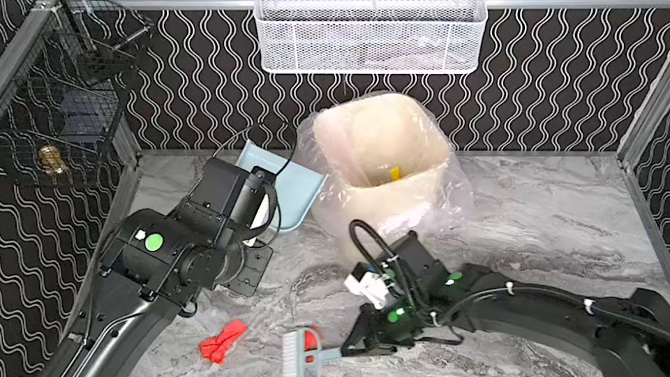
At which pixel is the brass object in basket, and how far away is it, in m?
(51, 158), 0.832 m
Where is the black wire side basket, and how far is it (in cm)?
(60, 109), 93.2 cm
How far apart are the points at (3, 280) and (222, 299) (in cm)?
35.3
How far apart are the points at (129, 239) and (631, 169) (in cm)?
119.6
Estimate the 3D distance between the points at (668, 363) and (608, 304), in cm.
7.7
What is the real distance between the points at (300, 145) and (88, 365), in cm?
56.3
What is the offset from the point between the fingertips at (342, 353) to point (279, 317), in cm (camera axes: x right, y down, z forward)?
-12.0, -2.9, 13.9
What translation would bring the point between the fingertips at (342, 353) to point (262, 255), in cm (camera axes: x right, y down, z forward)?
-9.1, -17.5, -20.9
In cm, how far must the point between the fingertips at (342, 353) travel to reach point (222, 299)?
29.0
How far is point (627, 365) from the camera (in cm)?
47.2
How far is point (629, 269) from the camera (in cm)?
103.9
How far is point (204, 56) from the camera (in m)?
1.080
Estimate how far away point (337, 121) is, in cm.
93.4
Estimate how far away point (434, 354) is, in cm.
92.2
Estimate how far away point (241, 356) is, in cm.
92.0
